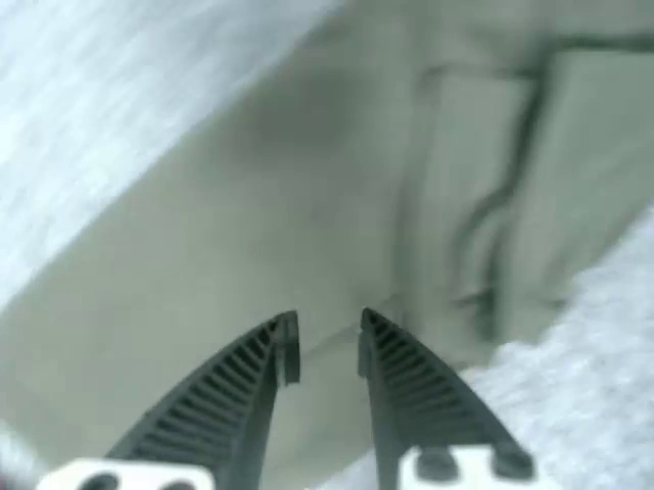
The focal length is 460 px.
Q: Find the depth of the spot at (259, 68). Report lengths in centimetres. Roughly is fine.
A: 19 centimetres.
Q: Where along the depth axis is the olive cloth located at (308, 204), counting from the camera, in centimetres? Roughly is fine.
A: 20 centimetres.
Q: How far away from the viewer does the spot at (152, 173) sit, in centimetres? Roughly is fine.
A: 20 centimetres.
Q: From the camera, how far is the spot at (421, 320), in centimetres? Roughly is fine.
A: 21 centimetres.
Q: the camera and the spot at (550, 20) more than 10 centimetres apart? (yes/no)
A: Yes.
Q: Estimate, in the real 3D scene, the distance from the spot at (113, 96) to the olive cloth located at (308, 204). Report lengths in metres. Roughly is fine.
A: 0.09 metres.
